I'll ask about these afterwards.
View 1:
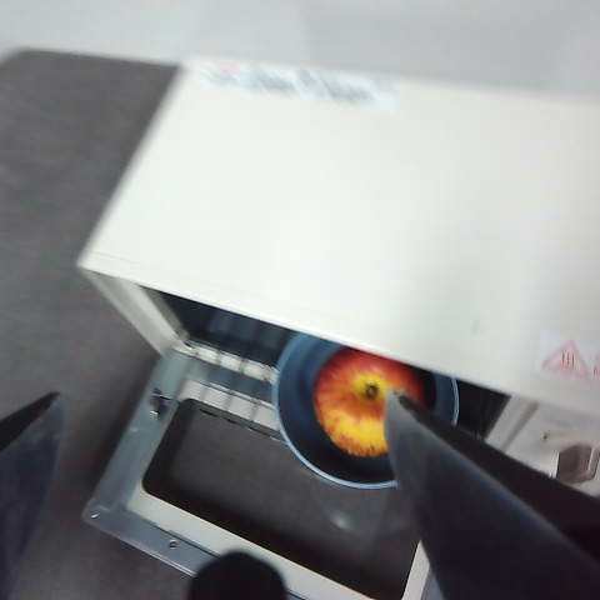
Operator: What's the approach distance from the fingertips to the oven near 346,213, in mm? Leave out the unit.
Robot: 230
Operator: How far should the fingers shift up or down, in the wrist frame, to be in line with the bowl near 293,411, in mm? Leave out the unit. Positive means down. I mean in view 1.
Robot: +139
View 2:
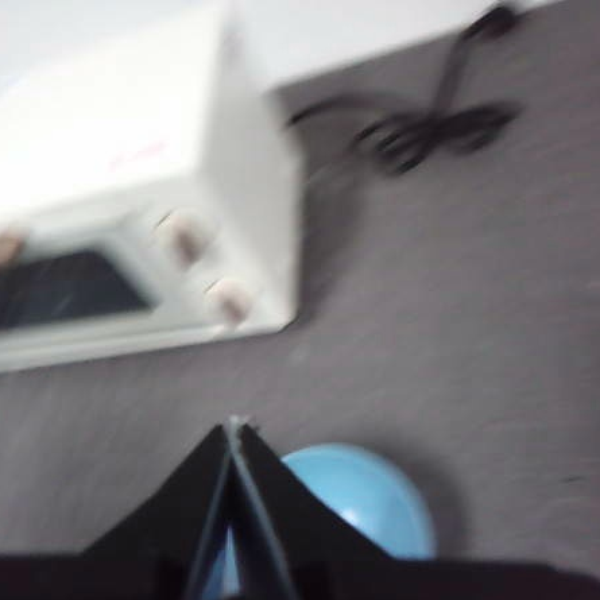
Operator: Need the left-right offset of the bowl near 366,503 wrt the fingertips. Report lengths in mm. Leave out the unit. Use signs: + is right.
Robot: +85
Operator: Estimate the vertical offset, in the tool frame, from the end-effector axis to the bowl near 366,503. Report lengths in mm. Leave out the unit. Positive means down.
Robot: +177
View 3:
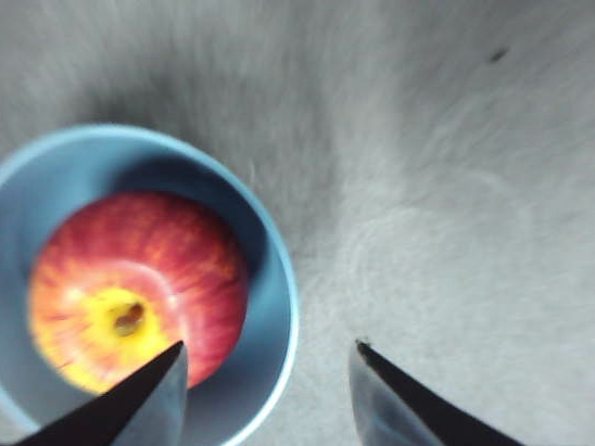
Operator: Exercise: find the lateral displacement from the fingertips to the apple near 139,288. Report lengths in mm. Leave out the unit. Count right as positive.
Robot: -43
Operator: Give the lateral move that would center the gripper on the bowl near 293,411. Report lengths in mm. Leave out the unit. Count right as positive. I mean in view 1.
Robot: +44
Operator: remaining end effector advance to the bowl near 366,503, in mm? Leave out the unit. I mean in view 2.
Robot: 206
